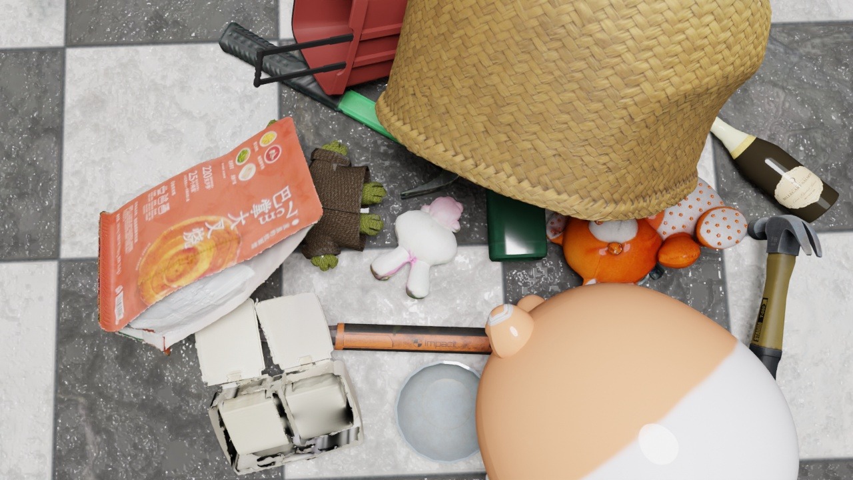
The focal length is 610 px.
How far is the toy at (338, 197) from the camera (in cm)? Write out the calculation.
Opposite edges: (336, 140), (324, 271)
True size ≈ 14.1 cm
Size in the image = √((336 - 324)² + (271 - 140)²) = 132 px
Distance from the camera = focal length × true size / size in the image = 610 × 14.1 / 132 = 65.2 cm
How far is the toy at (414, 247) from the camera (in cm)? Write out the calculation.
Opposite edges: (459, 202), (407, 294)
True size ≈ 11.7 cm
Size in the image = √((459 - 407)² + (294 - 202)²) = 106 px
Distance from the camera = focal length × true size / size in the image = 610 × 11.7 / 106 = 67.3 cm
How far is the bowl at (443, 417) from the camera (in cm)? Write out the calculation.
Opposite edges: (443, 361), (443, 461)
True size ≈ 10.7 cm
Size in the image = 461 - 361 = 100 px
Distance from the camera = focal length × true size / size in the image = 610 × 10.7 / 100 = 65.3 cm
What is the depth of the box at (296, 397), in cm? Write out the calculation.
Opposite edges: (247, 299), (298, 460)
True size ≈ 17.3 cm
Size in the image = √((298 - 247)² + (460 - 299)²) = 169 px
Distance from the camera = focal length × true size / size in the image = 610 × 17.3 / 169 = 62.4 cm
